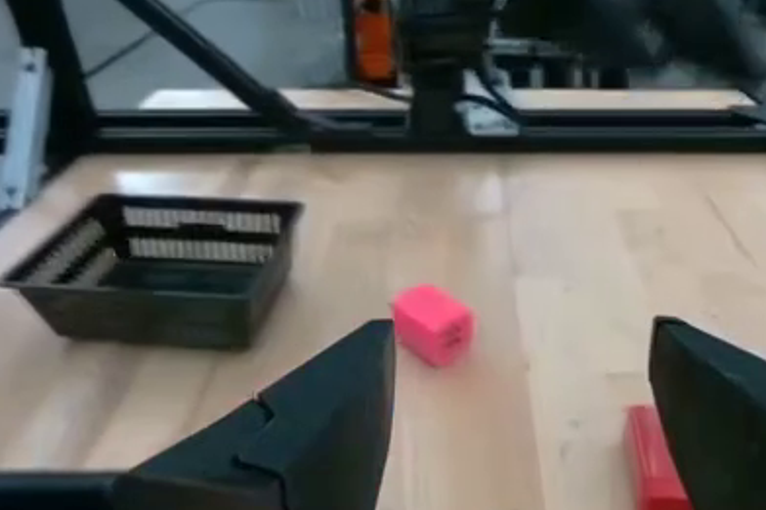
Operator: To push the red plug-like block at <663, 507> off the farther of the photo's left and right edges, which side of it do I poke, left or right?
Robot: Right
Operator: In a mirror-image copy of this photo, is the pink block at <432, 319> to the left or right of the red plug-like block at <663, 507>?
Robot: Right
